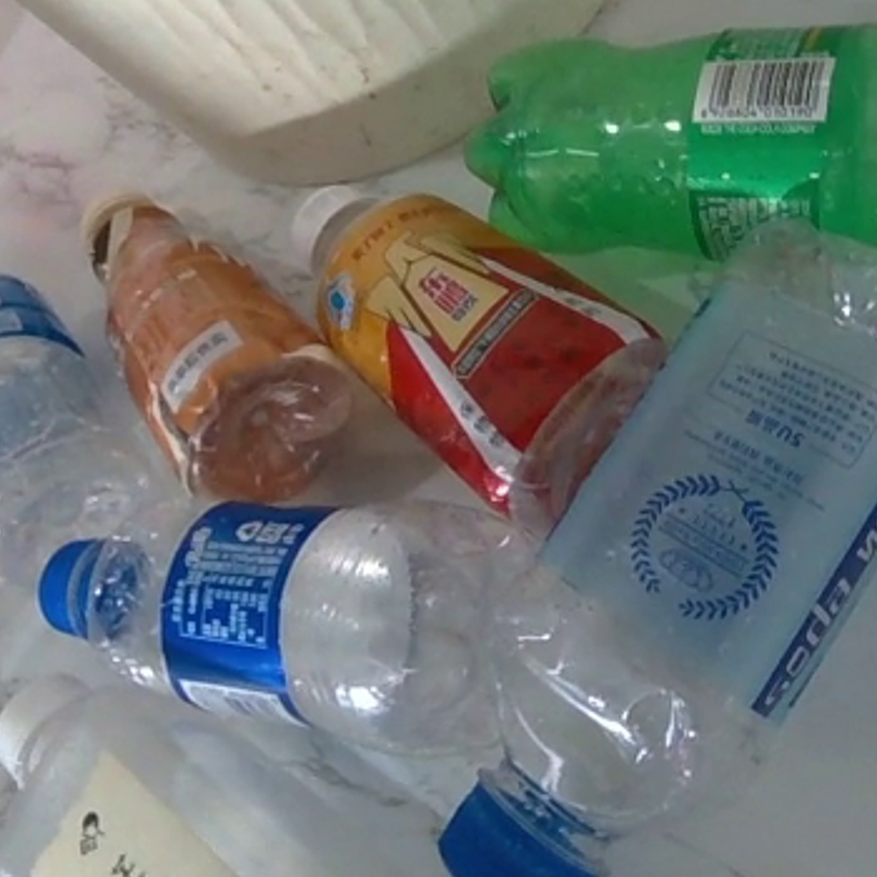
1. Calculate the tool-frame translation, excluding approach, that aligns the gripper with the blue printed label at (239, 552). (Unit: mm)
45 millimeters to the left, then 88 millimeters down
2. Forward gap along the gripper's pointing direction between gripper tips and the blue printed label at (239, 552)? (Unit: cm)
13.0 centimeters
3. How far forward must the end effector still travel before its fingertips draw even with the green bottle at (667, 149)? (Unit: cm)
17.1 centimeters
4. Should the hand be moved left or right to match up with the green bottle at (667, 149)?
Right
